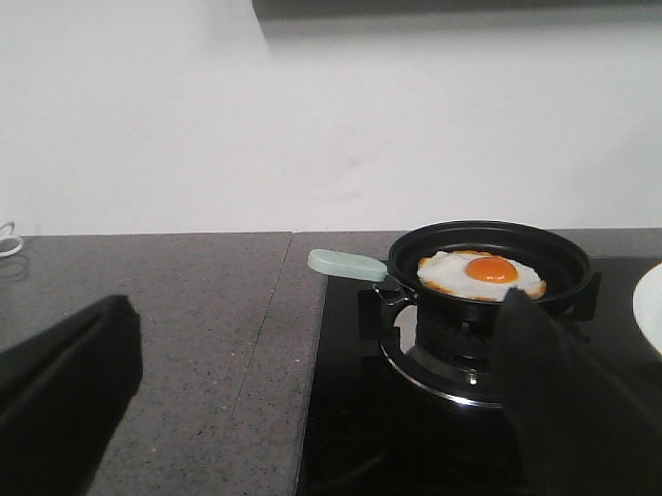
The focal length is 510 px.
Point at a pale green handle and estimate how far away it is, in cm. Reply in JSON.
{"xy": [329, 262], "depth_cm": 38.6}
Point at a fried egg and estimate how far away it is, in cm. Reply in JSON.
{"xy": [470, 274], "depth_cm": 44.2}
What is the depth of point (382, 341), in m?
0.459
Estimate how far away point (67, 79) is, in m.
0.666
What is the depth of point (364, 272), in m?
0.398
